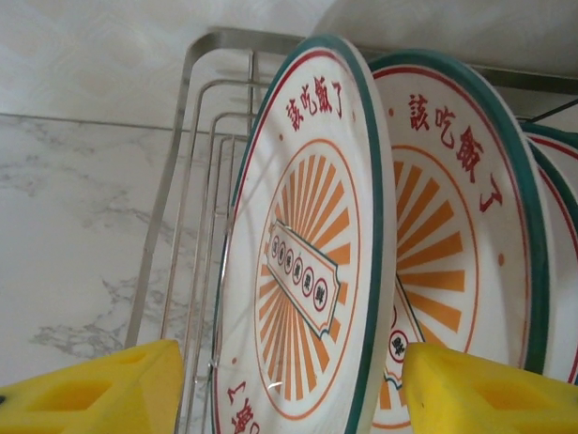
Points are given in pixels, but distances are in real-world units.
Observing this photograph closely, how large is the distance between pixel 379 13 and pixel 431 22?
0.097 ft

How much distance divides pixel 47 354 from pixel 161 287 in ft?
0.27

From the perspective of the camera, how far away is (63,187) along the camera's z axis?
0.924 feet

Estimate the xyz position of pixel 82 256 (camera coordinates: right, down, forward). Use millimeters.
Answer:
(-150, 29, 267)

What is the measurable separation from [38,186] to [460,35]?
30.7 cm

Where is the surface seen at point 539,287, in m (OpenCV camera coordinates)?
(0.057, 0.016, 0.082)

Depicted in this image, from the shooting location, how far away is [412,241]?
0.15 meters

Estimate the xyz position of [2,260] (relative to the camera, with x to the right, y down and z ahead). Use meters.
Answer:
(-0.203, 0.031, 0.259)

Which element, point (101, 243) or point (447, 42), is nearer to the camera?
point (447, 42)

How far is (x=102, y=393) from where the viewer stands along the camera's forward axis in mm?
70

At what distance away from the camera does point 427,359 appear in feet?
0.26

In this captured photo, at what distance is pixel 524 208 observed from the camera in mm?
87

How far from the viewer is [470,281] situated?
11.3cm

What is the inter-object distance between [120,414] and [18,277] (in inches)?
9.95

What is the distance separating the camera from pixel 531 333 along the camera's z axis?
8.5 cm

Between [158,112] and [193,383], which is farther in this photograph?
[158,112]

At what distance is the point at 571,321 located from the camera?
0.12 metres

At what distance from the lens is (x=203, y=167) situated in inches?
11.86

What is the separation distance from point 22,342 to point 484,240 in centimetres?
28.3

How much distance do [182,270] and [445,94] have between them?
21.6 cm

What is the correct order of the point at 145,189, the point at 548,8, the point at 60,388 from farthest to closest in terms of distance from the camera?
the point at 145,189
the point at 548,8
the point at 60,388

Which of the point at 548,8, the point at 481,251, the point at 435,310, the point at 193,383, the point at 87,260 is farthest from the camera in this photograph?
the point at 87,260

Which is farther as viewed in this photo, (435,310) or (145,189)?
(145,189)
